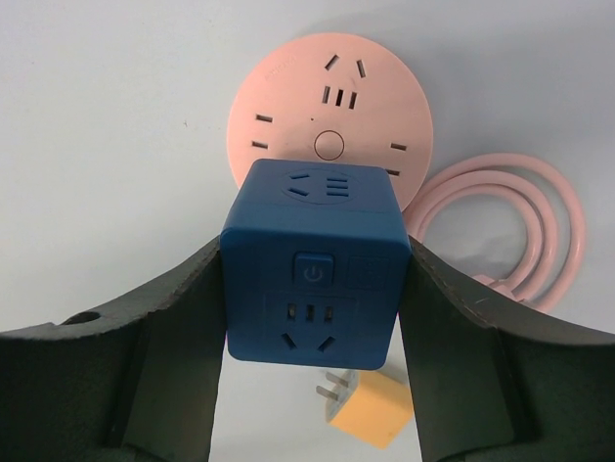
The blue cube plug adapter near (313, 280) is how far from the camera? Approximately 12.2 cm.
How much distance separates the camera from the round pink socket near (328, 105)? I'd say 18.3 cm.
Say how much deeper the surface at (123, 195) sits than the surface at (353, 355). Around 8.6 cm deeper.
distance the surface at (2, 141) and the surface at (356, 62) Best guess: 20.1 cm.
